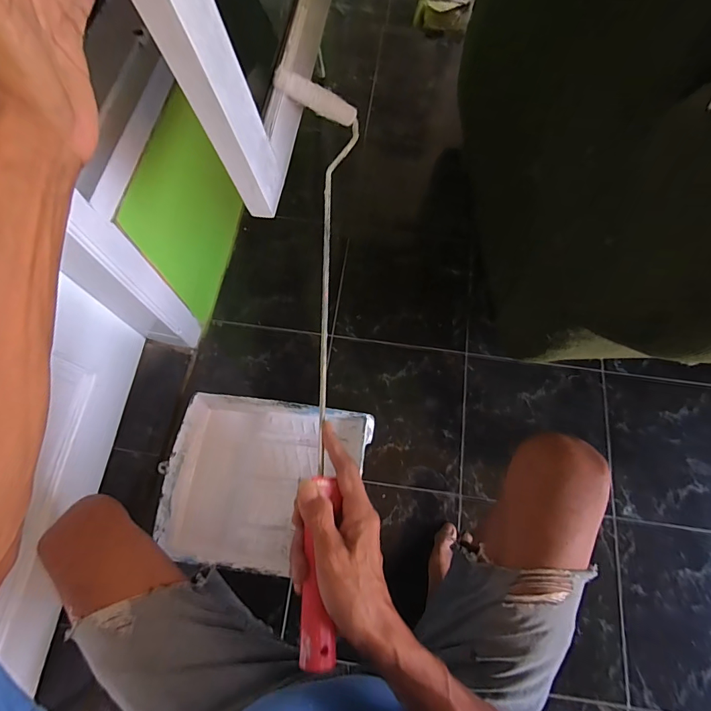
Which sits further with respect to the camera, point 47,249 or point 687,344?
point 687,344

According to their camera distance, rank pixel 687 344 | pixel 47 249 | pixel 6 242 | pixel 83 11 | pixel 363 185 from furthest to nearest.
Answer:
1. pixel 363 185
2. pixel 687 344
3. pixel 83 11
4. pixel 47 249
5. pixel 6 242

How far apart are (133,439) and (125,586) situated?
397 mm

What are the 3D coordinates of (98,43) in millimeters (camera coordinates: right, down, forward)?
(-369, -448, 574)

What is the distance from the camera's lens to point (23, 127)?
0.701ft

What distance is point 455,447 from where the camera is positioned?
0.815 metres

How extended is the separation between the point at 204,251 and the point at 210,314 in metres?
0.145

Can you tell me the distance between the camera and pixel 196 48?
0.310 meters

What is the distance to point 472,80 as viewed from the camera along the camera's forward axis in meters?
0.934

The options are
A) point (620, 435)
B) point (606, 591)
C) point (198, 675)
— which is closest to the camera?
point (198, 675)

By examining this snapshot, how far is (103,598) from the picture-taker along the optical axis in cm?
45.6

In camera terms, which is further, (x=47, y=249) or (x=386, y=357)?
(x=386, y=357)

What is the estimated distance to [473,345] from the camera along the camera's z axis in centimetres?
88.2

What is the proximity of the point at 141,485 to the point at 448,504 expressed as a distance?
610 mm

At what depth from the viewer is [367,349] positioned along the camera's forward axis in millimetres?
884

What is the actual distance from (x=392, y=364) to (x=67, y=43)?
0.704 m

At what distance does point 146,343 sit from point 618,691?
1084mm

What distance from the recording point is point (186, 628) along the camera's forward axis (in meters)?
0.474

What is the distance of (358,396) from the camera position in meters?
0.853

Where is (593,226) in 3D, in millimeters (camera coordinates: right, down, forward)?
(288, -156, 482)

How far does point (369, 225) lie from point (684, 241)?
2.596ft

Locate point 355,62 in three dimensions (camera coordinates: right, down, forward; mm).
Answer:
(1, -908, 1236)

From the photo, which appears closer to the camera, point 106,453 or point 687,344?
point 687,344
